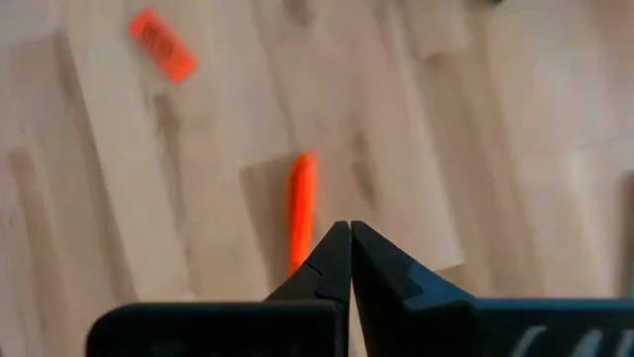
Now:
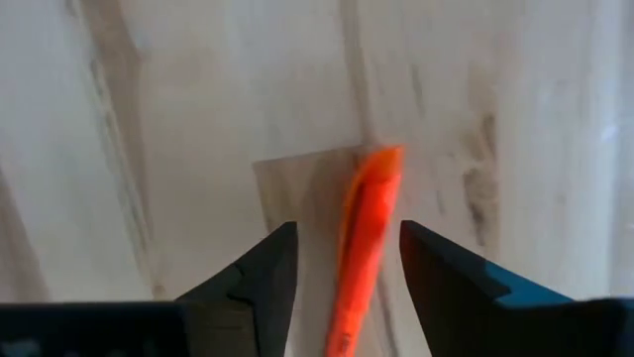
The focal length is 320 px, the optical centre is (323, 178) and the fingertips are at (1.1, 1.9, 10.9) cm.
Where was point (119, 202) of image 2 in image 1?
[167, 200]
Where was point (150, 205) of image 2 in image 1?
[183, 200]
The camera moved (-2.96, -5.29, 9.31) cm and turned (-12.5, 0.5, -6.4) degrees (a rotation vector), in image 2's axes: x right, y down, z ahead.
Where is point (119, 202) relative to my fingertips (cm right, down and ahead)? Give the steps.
In image 1: (167, 200)
Lens distortion: small
Corrected for the turn = (167, 200) rotated by (12.5, -0.5, 6.4) degrees = (164, 112)
Parallax in y = 112 - 202 = -90 px
Pixels from centre = 112 - 178 = -66 px
Depth = (focal length · move down - pixels from centre · move ahead) / parallax = (320 · (-5.29) - (-66) · 9.31) / (-90) = (-1692.8 - (-614.46)) / (-90) = -1078.34 / (-90) = 12.0 cm
Right of the camera = (x - centre x) · depth / focal length = (119 - 323) · 12.0 / 320 = -7.7 cm
Down from the camera = (y - centre y) · depth / focal length = (202 - 178) · 12.0 / 320 = 0.9 cm
From the fingertips = (right, down, depth) - fingertips = (-7.7, 0.9, 12.0) - (1.1, 1.9, 10.9) = (-8.8, -1.0, 1.1) cm
Is that point where the fingertips would close? no
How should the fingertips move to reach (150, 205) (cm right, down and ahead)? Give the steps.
In image 1: (183, 200)
Lens distortion: small
Corrected for the turn = (183, 200) rotated by (12.5, -0.5, 6.4) degrees = (180, 114)
Parallax in y = 114 - 205 = -91 px
Pixels from centre = 114 - 178 = -64 px
Depth = (focal length · move down - pixels from centre · move ahead) / parallax = (320 · (-5.29) - (-64) · 9.31) / (-91) = (-1692.8 - (-595.84)) / (-91) = -1096.96 / (-91) = 12.1 cm
Right of the camera = (x - centre x) · depth / focal length = (150 - 323) · 12.1 / 320 = -6.5 cm
Down from the camera = (y - centre y) · depth / focal length = (205 - 178) · 12.1 / 320 = 1.0 cm
From the fingertips = (right, down, depth) - fingertips = (-6.5, 1.0, 12.1) - (1.1, 1.9, 10.9) = (-7.6, -0.9, 1.2) cm
Is that point where the fingertips would close? no
